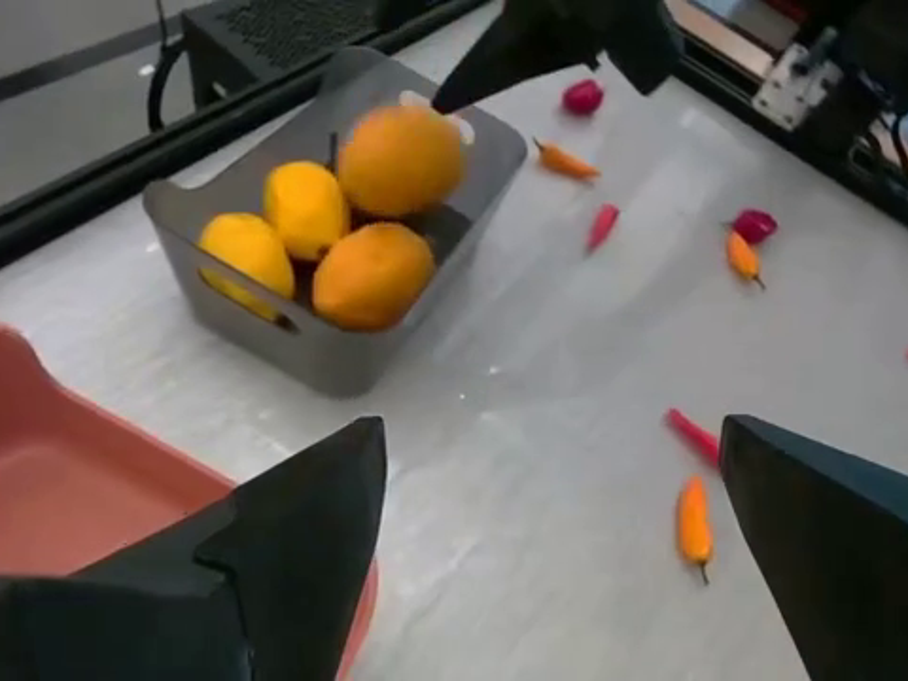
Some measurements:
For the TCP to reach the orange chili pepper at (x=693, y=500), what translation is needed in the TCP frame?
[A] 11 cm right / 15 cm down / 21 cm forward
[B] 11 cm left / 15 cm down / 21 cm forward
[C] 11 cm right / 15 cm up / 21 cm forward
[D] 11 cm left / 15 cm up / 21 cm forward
[A] 11 cm right / 15 cm down / 21 cm forward
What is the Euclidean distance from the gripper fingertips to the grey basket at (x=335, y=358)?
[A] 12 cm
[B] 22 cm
[B] 22 cm
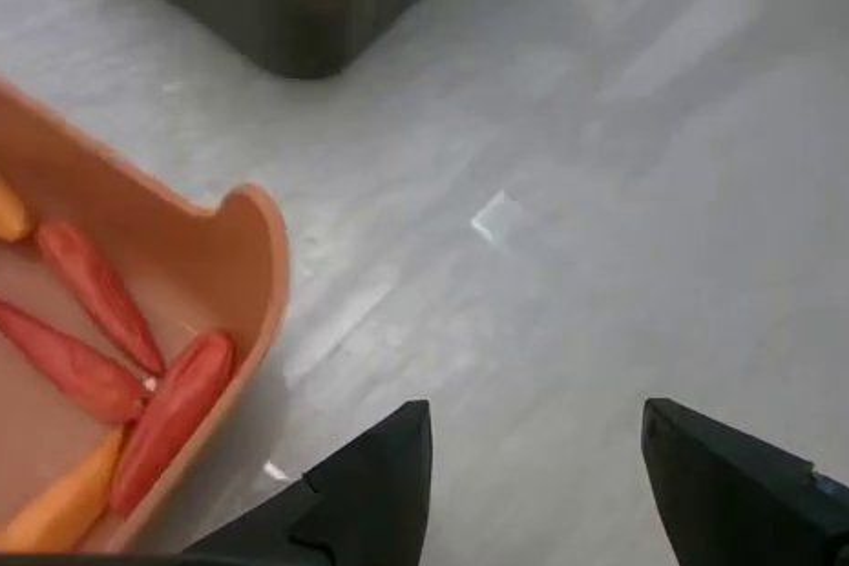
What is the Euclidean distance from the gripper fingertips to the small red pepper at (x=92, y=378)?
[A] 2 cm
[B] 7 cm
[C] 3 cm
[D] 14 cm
[D] 14 cm
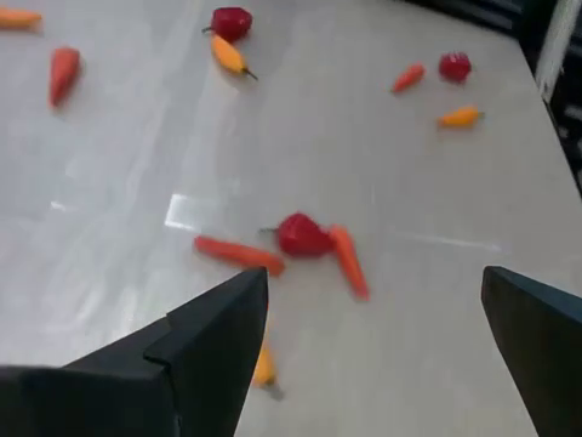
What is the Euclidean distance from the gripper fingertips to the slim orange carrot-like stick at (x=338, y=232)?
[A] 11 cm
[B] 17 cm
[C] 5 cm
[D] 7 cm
[B] 17 cm
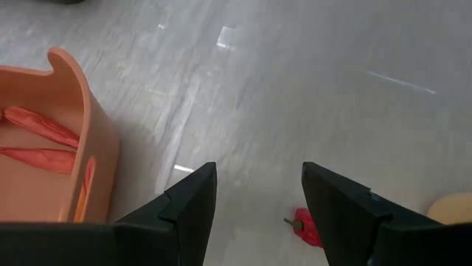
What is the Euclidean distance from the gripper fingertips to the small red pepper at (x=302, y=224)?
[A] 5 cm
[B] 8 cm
[B] 8 cm
